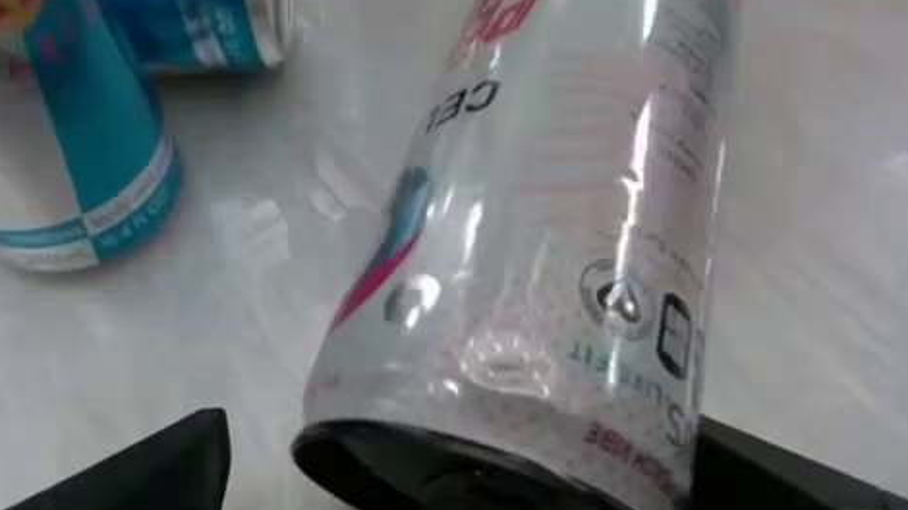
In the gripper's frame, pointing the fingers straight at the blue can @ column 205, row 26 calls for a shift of 6 cm to the left and 7 cm up.
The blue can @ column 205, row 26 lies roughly 12 cm from the fingertips.
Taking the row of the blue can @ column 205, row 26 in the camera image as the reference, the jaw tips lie below it.
